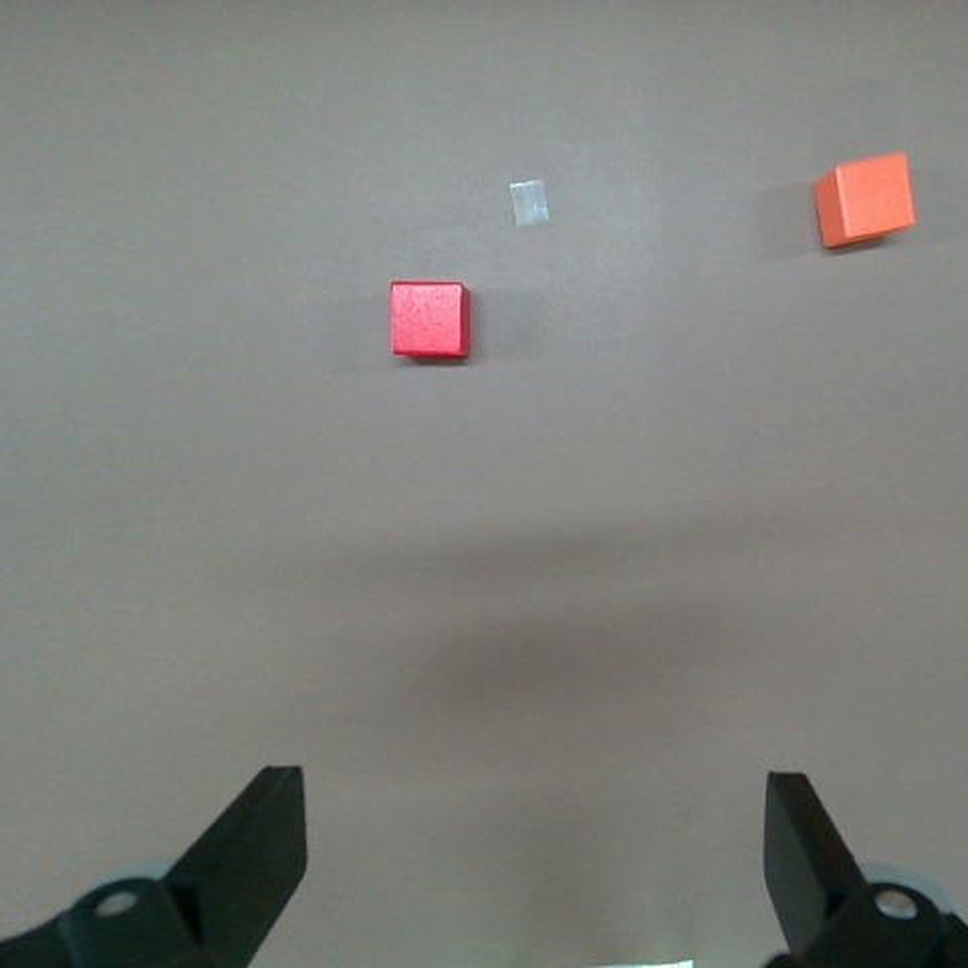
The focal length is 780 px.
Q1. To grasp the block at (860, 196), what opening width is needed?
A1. Around 0.061 meters, I'd say.

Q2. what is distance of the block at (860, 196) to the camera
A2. Roughly 0.539 meters from the viewpoint.

